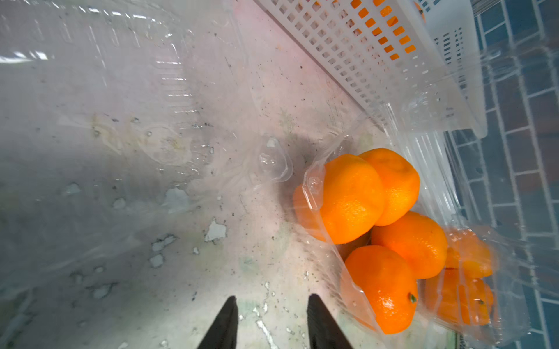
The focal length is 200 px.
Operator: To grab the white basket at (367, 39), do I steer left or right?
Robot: Right.
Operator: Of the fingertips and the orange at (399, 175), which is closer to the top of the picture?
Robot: The orange at (399, 175).
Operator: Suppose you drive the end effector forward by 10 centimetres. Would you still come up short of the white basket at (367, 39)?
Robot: Yes.
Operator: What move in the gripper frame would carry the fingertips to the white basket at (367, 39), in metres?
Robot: Right by 0.094 metres / up by 0.122 metres / forward by 0.172 metres.
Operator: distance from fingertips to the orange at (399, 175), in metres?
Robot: 0.154 metres.
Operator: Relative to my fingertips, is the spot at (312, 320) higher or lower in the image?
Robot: Lower.
